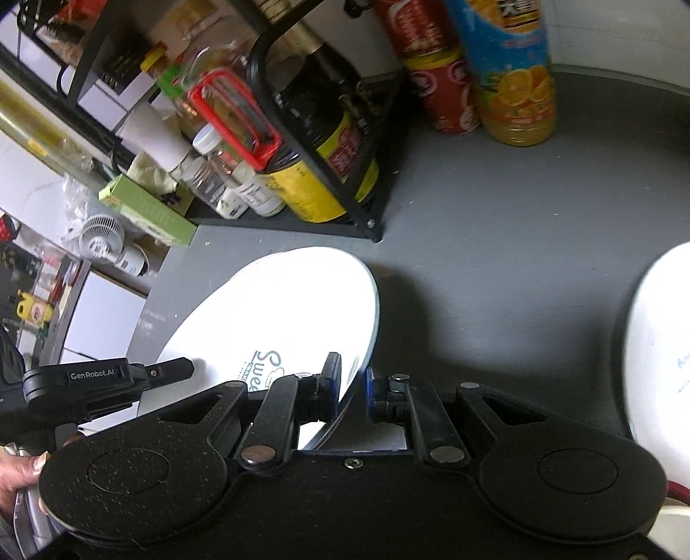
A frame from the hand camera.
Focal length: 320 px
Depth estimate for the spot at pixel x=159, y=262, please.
115.6 centimetres

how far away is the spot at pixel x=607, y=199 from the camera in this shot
19.9 centimetres

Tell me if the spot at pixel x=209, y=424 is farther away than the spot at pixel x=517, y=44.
no

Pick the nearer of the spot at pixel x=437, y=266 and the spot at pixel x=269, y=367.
the spot at pixel x=269, y=367

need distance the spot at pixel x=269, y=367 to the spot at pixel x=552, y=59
38.3 centimetres

